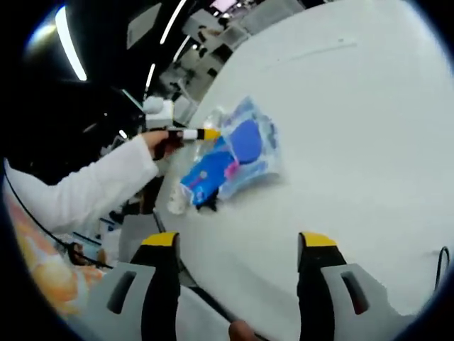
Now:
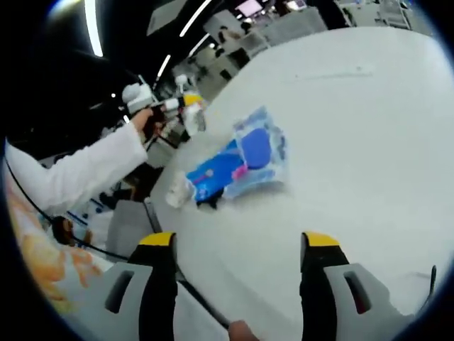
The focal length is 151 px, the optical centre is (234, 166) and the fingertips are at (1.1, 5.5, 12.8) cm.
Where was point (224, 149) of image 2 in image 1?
[213, 148]
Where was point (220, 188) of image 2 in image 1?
[215, 189]
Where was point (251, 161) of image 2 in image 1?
[242, 155]
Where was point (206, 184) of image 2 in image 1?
[202, 186]
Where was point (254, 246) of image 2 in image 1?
[256, 244]
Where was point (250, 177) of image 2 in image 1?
[242, 173]
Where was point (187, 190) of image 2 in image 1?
[184, 196]
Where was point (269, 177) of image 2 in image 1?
[262, 169]
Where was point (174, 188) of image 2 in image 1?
[173, 195]
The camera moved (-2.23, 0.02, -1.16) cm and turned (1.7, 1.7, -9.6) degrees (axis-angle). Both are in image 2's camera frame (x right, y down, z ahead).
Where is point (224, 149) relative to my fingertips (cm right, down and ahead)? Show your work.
In image 1: (213, 148)
Lens distortion: small
Without the rotation = (213, 148) rotated by (-1.7, -1.7, 9.6) degrees = (211, 149)
Disparity in x = 211 − 224 = -13 px
Pixels from centre = 211 − 234 = -23 px
Depth = (focal length × move right − pixels from centre × move ahead) / disparity = (151 × (-2.23) − (-23) × (-1.16)) / (-13) = (-336.73 − 26.68) / (-13) = -363.41 / (-13) = 28.0 cm
Right of the camera ≈ -2.0 cm
Down from the camera ≈ -3.2 cm
From the fingertips = (right, down, depth) − fingertips = (-2.0, -3.2, 28.0) − (1.1, 5.5, 12.8) = (-3.1, -8.7, 15.2) cm
Between the fingers? no
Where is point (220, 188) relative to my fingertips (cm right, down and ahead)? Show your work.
In image 1: (215, 189)
Lens distortion: small
Without the rotation = (215, 189) rotated by (-1.7, -1.7, 9.6) degrees = (206, 190)
Disparity in x = 206 − 220 = -14 px
Pixels from centre = 206 − 234 = -28 px
Depth = (focal length × move right − pixels from centre × move ahead) / disparity = (151 × (-2.23) − (-28) × (-1.16)) / (-14) = (-336.73 − 32.48) / (-14) = -369.21 / (-14) = 26.4 cm
Right of the camera ≈ -2.6 cm
Down from the camera ≈ 3.8 cm
From the fingertips = (right, down, depth) − fingertips = (-2.6, 3.8, 26.4) − (1.1, 5.5, 12.8) = (-3.7, -1.7, 13.6) cm
Between the fingers? no
